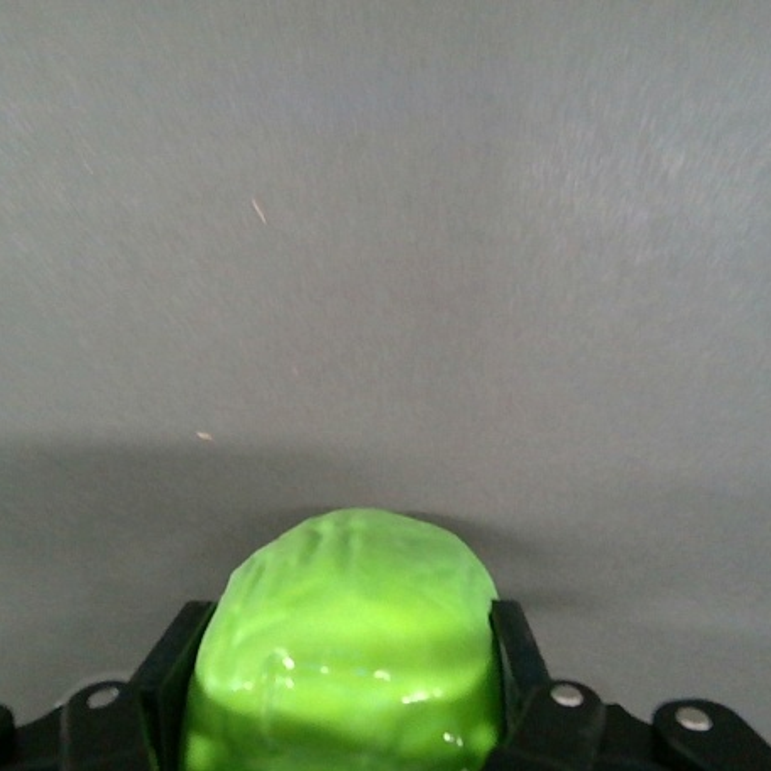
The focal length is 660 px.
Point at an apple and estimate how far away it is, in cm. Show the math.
Location: (344, 641)
Edge pixels: (195, 660), (499, 660)
Size in the image = 499 - 195 = 304 px
Real size ≈ 6.1 cm
Distance = focal length × real size / size in the image = 660 × 6.1 / 304 = 13.2 cm
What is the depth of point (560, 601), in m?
0.19
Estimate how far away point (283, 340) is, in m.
0.18
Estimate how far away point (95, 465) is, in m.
0.18
